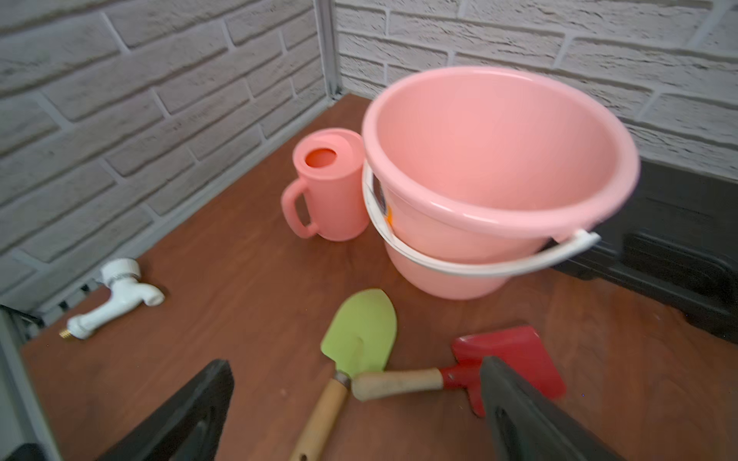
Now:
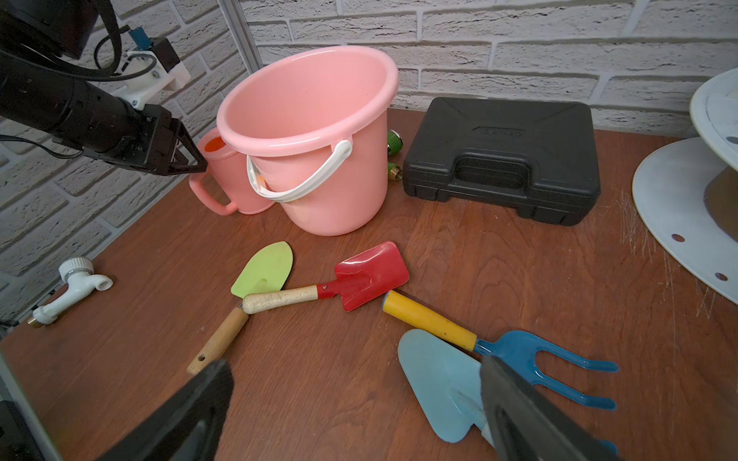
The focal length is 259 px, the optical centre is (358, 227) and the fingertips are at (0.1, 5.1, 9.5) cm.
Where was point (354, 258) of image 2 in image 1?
[480, 337]
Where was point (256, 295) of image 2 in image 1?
[371, 376]
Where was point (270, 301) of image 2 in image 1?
[389, 388]
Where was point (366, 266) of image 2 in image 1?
[497, 353]
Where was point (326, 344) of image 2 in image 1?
[453, 457]
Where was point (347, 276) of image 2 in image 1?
[474, 362]
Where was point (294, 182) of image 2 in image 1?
[453, 249]
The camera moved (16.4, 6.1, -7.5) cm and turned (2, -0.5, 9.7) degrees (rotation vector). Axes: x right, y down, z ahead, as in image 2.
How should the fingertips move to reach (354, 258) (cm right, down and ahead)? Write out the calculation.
Same point in image 1: (480, 337)
Lens distortion: small
With the camera's turn undone = (480, 337) rotated by (-2, 0.5, -9.7) degrees = (502, 325)
Parallax in x = 502 - 354 = 148 px
Pixels from centre = 502 - 358 = 144 px
Depth = (focal length × move right - pixels from centre × move ahead) / parallax = (259 × 16.4 - 144 × (-7.5)) / 148 = (4247.6 - (-1080)) / 148 = 5327.6 / 148 = 36.0 cm
Right of the camera ≈ -0.5 cm
Down from the camera ≈ 3.9 cm
From the fingertips = (right, down, depth) - fingertips = (-0.5, 3.9, 36.0) - (0.1, 5.1, 9.5) = (-0.6, -1.2, 26.5) cm
If I closed now, would that point be between the fingertips? no
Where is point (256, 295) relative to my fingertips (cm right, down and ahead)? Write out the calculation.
Same point in image 1: (371, 376)
Lens distortion: small
With the camera's turn undone = (371, 376) rotated by (-2, 0.5, -9.7) degrees = (400, 384)
Parallax in x = 400 - 256 = 144 px
Pixels from centre = 400 - 358 = 42 px
Depth = (focal length × move right - pixels from centre × move ahead) / parallax = (259 × 16.4 - 42 × (-7.5)) / 144 = (4247.6 - (-315)) / 144 = 4562.6 / 144 = 31.7 cm
Right of the camera ≈ -12.5 cm
Down from the camera ≈ 7.7 cm
From the fingertips = (right, down, depth) - fingertips = (-12.5, 7.7, 31.7) - (0.1, 5.1, 9.5) = (-12.6, 2.6, 22.2) cm
If I closed now, would that point be between the fingertips? no
